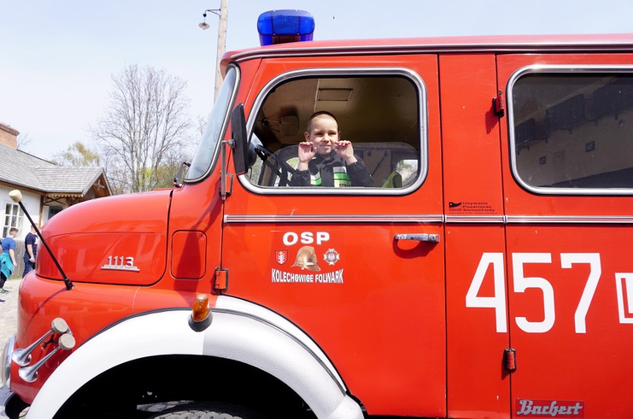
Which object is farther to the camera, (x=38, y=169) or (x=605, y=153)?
(x=38, y=169)

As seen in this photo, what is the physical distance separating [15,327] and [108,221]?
624 cm

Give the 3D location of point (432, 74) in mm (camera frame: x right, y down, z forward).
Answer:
(603, -700, 2043)

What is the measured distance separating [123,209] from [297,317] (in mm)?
1084

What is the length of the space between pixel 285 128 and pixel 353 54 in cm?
78

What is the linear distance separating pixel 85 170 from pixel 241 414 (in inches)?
851

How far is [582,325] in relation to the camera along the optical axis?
1.80 metres

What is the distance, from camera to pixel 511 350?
180 cm

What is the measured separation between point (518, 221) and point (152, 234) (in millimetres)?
1801

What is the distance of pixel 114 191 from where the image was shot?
24.5 metres

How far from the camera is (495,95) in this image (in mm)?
1991

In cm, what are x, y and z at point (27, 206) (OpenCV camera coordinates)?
(-1193, -11, 1623)

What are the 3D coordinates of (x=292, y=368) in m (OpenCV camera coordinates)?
(-0.11, 0.70, 1.72)

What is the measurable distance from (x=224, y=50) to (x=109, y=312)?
28.1 feet

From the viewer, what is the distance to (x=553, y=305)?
1.80 metres

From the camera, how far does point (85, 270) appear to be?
2.05m

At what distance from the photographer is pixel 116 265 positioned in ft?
6.62

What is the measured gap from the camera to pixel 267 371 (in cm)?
173

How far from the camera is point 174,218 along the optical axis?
6.60ft

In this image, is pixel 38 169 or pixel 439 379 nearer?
pixel 439 379
